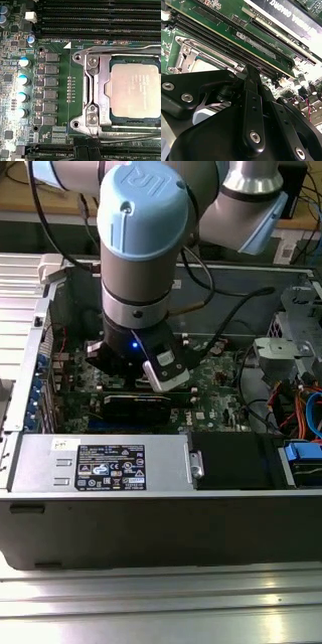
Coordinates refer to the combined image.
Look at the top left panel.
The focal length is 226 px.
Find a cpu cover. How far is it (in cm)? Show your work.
Position in the image: (135, 56)
Edge pixels: (132, 47), (134, 140)
Size in pixels = sqrt((134 - 132)**2 + (140 - 47)**2) = 93 px
True size ~ 7.6 cm
Depth = focal length * true size / size in pixels = 226 * 7.6 / 93 = 18.5 cm
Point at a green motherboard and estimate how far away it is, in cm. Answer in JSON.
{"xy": [5, 34], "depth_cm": 20.0}
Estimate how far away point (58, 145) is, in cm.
17.4
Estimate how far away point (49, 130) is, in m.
0.18
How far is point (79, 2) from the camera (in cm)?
20.3
